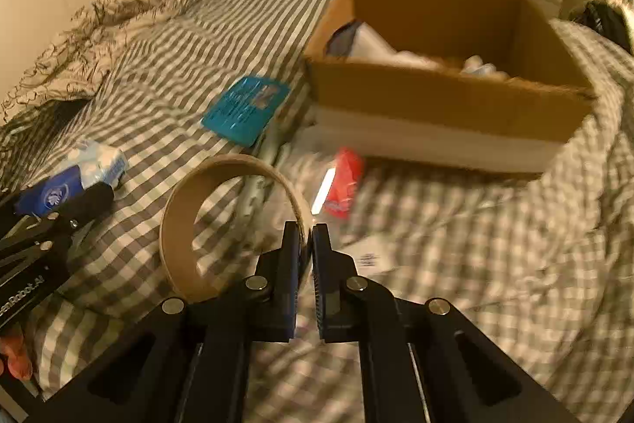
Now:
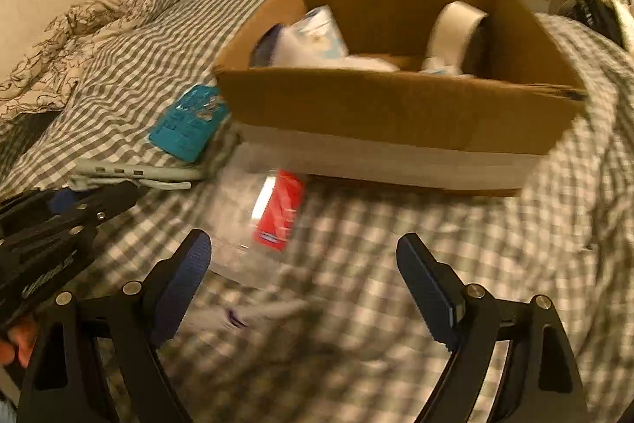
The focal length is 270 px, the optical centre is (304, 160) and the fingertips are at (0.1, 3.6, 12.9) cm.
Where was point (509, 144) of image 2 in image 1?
[535, 133]
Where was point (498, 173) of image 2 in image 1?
[526, 158]
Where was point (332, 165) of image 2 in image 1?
[394, 147]
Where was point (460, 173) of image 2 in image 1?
[496, 158]
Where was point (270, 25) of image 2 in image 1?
[340, 24]
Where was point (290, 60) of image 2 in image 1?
[365, 56]
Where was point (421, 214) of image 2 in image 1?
[466, 192]
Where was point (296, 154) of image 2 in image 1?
[365, 136]
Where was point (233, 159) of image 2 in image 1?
[297, 141]
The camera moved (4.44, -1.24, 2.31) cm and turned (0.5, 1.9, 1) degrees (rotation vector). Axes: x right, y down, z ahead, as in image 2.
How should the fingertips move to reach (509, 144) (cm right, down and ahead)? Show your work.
Match in image 1: (535, 133)
Lens distortion: too large to triangulate
Depth ≈ 11.5 cm
Right of the camera ≈ 11.1 cm
Down from the camera ≈ -0.9 cm
Offset = (right, down, depth) − fingertips = (11.1, -0.9, 11.5) − (0.1, 3.6, 12.9) = (11.0, -4.5, -1.4) cm
If I closed now, would that point be between the fingertips? no
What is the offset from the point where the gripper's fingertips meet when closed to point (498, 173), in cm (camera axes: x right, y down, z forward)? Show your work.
Match in image 1: (526, 158)
Lens distortion: too large to triangulate
Depth ≈ 13.7 cm
Right of the camera ≈ 12.2 cm
Down from the camera ≈ 0.8 cm
Offset = (right, down, depth) − fingertips = (12.2, 0.8, 13.7) − (0.1, 3.6, 12.9) = (12.1, -2.8, 0.8) cm
If I closed now, would that point be between the fingertips? no
